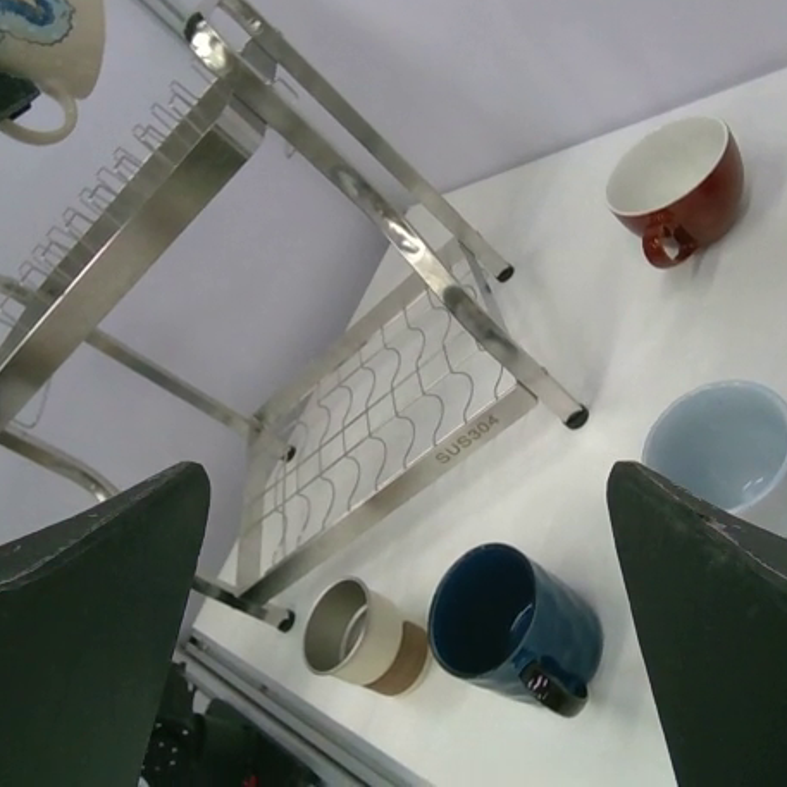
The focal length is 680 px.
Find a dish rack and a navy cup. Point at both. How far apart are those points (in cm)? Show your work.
Dish rack: pixel (426, 378), depth ≈ 70.0 cm
Navy cup: pixel (524, 644), depth ≈ 39.7 cm
Difference in the image plane ≈ 16.8 cm
Depth difference = 70.0 − 39.7 = 30.3 cm
Total distance = √(difference in the image plane² + depth difference²) = √(16.8² + 30.3²) = 34.6 cm
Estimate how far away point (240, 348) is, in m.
0.959
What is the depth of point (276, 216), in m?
1.007
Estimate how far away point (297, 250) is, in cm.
102.5
